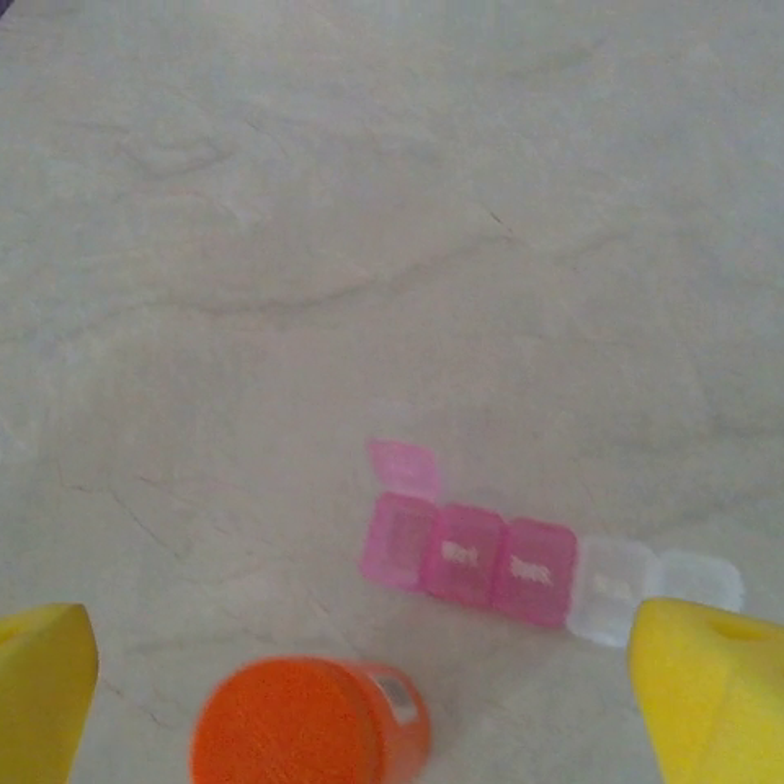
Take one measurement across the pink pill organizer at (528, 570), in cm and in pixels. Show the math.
Physical size ≈ 14.4 cm
Edges: (375, 508), (740, 607)
Apparent size = √((740 − 375)² + (607 − 508)²) = 378 px
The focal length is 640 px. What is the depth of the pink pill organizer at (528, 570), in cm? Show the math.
Distance from the camera = focal length × physical size ÷ apparent size = 640 × 14.4 ÷ 378 = 24.4 cm
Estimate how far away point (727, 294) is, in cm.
29.9
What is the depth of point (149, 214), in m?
0.430
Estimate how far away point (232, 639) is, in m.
0.300
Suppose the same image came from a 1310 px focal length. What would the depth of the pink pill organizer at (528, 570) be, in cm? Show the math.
Distance from the camera = focal length × physical size ÷ apparent size = 1310 × 14.4 ÷ 378 = 49.9 cm
